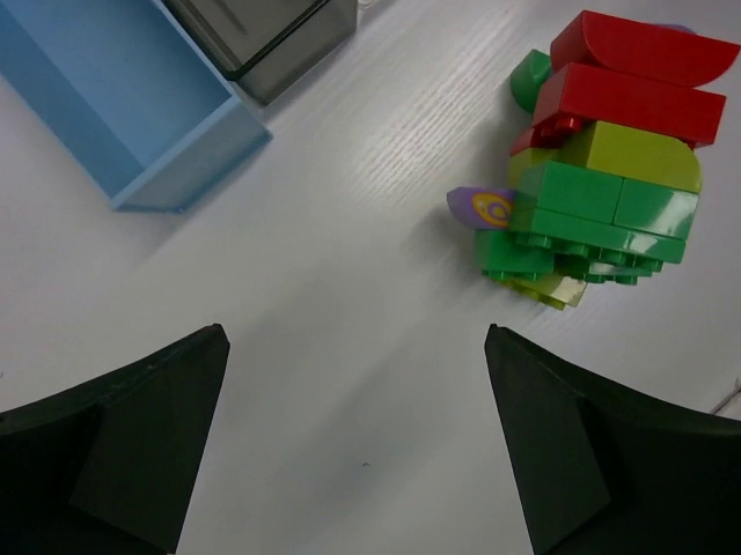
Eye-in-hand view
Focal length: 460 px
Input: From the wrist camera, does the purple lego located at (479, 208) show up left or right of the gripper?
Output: right
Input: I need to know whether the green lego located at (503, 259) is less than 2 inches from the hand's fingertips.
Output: No
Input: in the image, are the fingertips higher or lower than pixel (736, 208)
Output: Lower
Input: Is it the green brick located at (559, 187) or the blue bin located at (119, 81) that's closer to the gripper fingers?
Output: green brick
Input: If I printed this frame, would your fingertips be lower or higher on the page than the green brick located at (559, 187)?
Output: Lower
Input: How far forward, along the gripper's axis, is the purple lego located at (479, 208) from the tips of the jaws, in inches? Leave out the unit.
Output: 2.9
